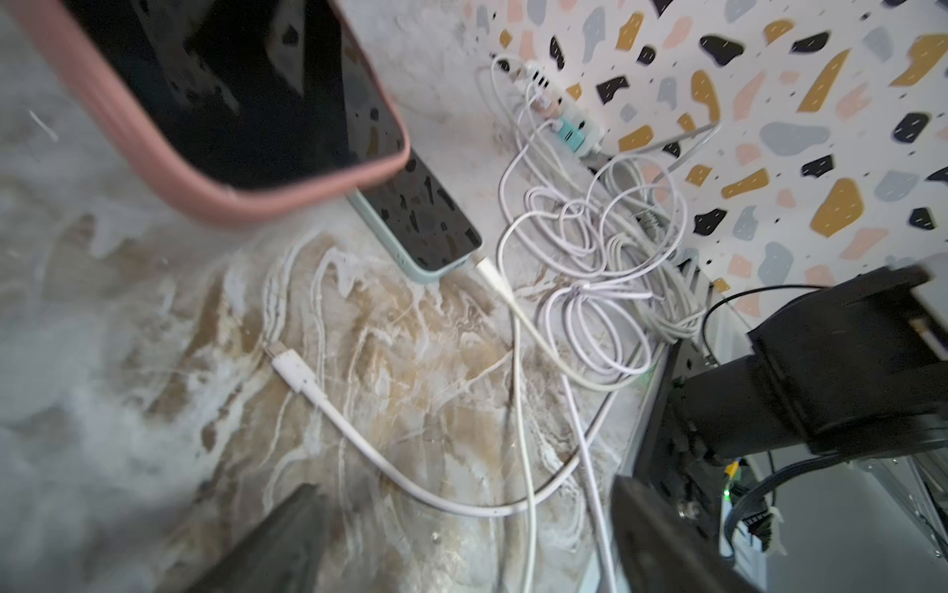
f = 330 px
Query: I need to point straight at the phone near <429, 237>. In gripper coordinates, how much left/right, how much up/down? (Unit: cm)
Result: 2.5 left, then 2.9 up
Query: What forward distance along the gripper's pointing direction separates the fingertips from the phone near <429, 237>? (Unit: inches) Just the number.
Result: 5.8
